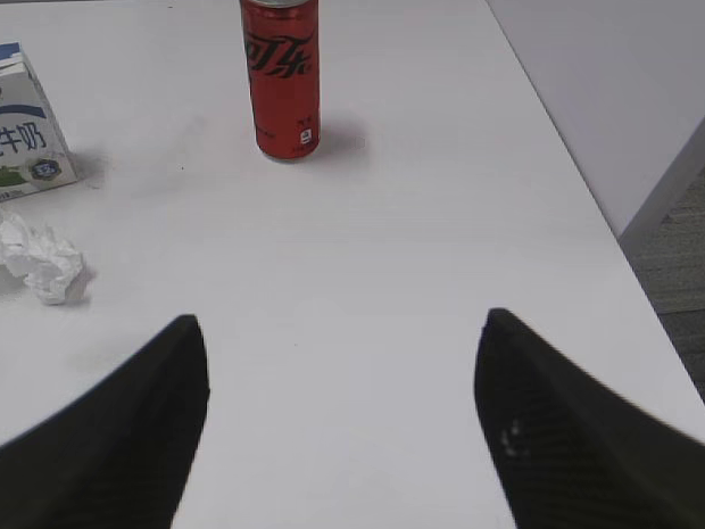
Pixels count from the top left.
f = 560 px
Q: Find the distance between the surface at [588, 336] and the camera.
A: 38.5 cm.
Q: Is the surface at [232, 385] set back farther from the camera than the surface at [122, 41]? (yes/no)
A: No.
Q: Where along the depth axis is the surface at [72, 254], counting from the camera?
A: 37.1 cm.
